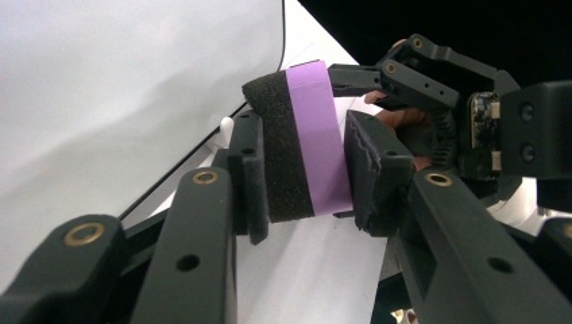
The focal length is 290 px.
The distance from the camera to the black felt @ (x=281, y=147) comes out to twelve centimetres.
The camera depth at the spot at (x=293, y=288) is twenty-two centimetres.
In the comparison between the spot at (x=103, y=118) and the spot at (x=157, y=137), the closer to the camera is the spot at (x=103, y=118).
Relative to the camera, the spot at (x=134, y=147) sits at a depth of fourteen centimetres.
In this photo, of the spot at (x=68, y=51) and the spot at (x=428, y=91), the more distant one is the spot at (x=428, y=91).
